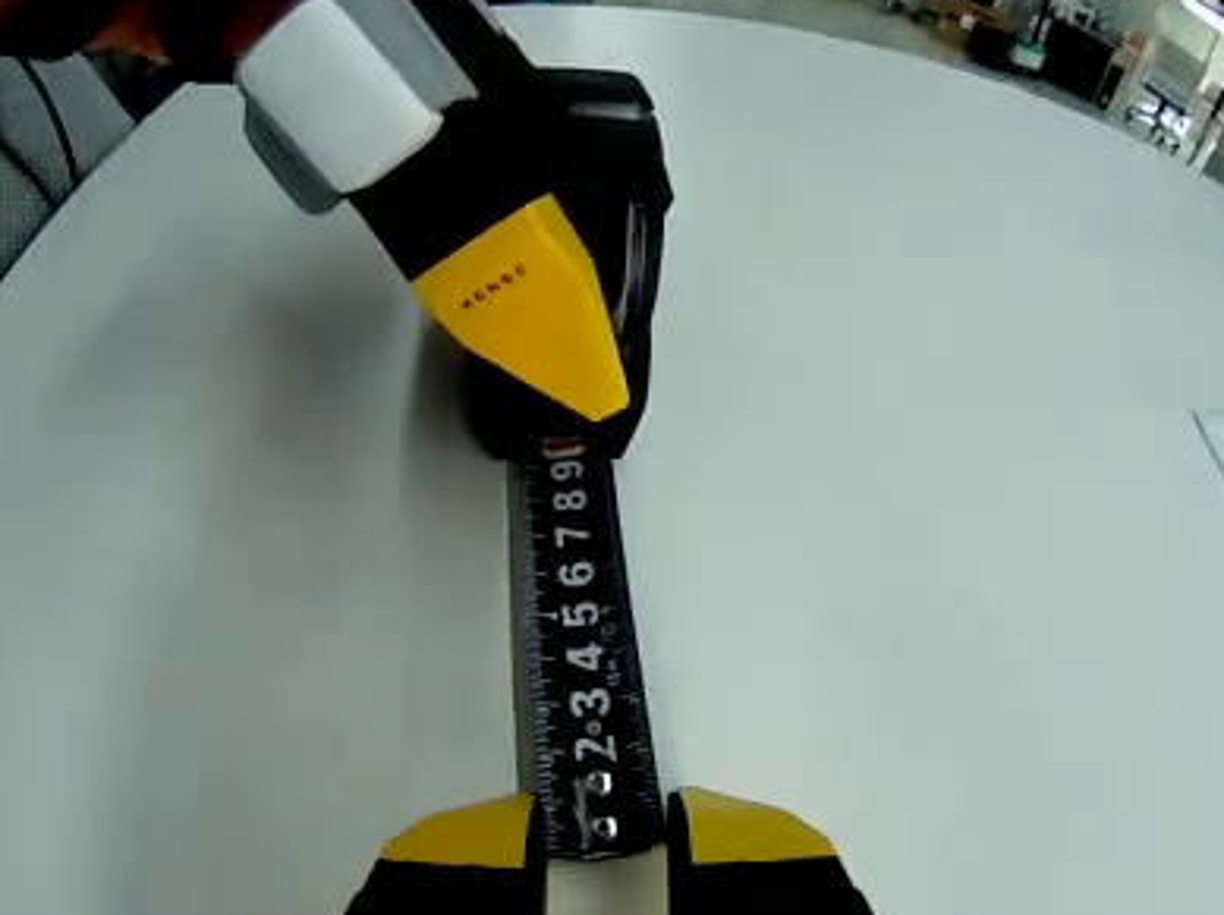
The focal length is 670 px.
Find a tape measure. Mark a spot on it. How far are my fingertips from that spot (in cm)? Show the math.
Where the fingertips would meet: pixel (633, 785), depth ≈ 12.5 cm
Tape measure: pixel (596, 790), depth ≈ 11.2 cm
Ahead = object depth - fingertip depth = 11.2 - 12.5 = -1.3 cm
Right of the fingertips ≈ -0.7 cm
Down from the fingertips ≈ -0.5 cm
Total distance = √(ahead² + right² + down²) = √((-1.3)² + (-0.7)² + (-0.5)²) = 1.6 cm
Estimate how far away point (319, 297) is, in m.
0.211
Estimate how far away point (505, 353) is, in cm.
12.2
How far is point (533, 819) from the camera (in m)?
0.095
